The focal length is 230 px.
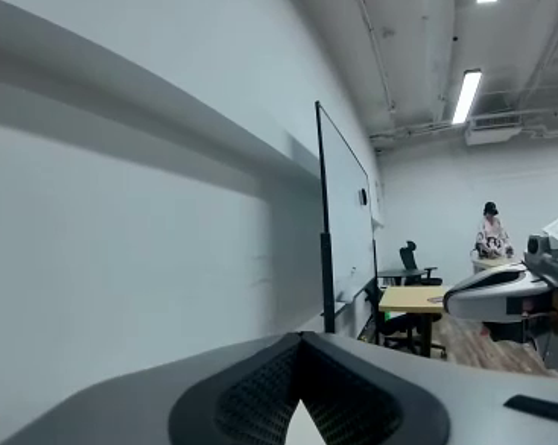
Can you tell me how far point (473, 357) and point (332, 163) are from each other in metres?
2.519

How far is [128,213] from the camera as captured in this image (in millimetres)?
543

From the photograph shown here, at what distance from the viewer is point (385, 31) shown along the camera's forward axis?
2002mm

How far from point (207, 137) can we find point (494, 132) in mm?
5212

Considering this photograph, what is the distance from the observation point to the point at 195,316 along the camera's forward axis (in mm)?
689

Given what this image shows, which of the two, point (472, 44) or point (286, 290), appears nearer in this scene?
point (286, 290)

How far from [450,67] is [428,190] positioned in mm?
2538

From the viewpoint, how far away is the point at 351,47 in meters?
2.200

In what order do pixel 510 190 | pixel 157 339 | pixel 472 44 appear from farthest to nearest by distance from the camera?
pixel 510 190 > pixel 472 44 > pixel 157 339

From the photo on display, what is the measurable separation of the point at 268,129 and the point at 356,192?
82.5 cm

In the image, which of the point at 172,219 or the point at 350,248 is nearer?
the point at 172,219

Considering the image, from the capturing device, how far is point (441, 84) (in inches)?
106.21

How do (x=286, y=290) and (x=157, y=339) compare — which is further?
(x=286, y=290)

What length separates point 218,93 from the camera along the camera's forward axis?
63.1 cm

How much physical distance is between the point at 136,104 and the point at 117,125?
0.078 metres

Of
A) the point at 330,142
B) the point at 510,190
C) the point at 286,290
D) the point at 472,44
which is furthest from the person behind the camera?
the point at 510,190

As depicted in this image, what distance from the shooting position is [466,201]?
3830 millimetres

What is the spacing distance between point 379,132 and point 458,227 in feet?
8.277

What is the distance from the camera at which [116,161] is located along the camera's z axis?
517mm

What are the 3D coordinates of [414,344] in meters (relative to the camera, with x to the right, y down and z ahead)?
(1.373, 1.274, 1.981)

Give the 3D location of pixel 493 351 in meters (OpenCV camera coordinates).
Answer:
(2.233, 1.405, 1.657)

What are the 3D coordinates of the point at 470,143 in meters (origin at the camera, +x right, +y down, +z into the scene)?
(3.940, -1.636, 3.682)

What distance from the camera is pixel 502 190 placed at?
342.1 cm
